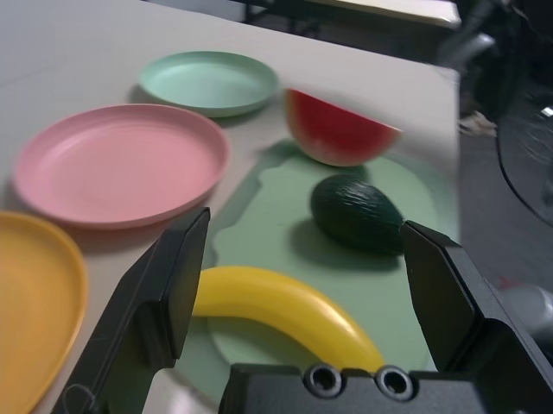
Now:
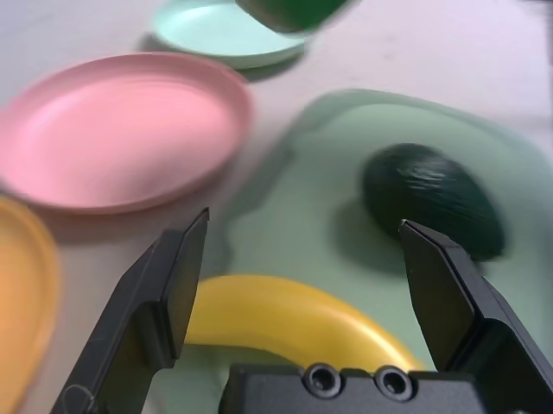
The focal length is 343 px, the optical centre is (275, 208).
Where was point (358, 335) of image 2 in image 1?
[312, 297]
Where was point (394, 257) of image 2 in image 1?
[337, 256]
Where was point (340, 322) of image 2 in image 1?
[300, 289]
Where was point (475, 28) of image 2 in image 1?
[396, 91]
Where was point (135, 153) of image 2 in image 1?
[134, 183]
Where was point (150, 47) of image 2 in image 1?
[138, 98]
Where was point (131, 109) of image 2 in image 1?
[128, 148]
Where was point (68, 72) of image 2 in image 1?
[75, 118]
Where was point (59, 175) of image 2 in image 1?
[72, 200]
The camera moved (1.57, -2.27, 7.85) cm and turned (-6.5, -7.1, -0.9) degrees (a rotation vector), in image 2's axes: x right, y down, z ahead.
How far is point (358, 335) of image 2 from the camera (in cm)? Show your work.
Same point in image 1: (312, 297)
Lens distortion: small
Corrected for the turn = (312, 297) rotated by (6.5, 7.1, 0.9) degrees = (353, 259)
Parallax in y = 259 − 335 = -76 px
Pixels from centre = 259 − 208 = 51 px
Depth = (focal length × move down − pixels from centre × move ahead) ÷ parallax = (343 × (-2.27) − 51 × 7.85) ÷ (-76) = (-778.61 − 400.35) ÷ (-76) = -1178.96 ÷ (-76) = 15.5 cm
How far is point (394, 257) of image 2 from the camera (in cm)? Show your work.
Same point in image 1: (337, 256)
Lens distortion: small
Corrected for the turn = (337, 256) rotated by (6.5, 7.1, 0.9) degrees = (381, 219)
Parallax in y = 219 − 257 = -38 px
Pixels from centre = 219 − 208 = 11 px
Depth = (focal length × move down − pixels from centre × move ahead) ÷ parallax = (343 × (-2.27) − 11 × 7.85) ÷ (-38) = (-778.61 − 86.35) ÷ (-38) = -864.96 ÷ (-38) = 22.8 cm
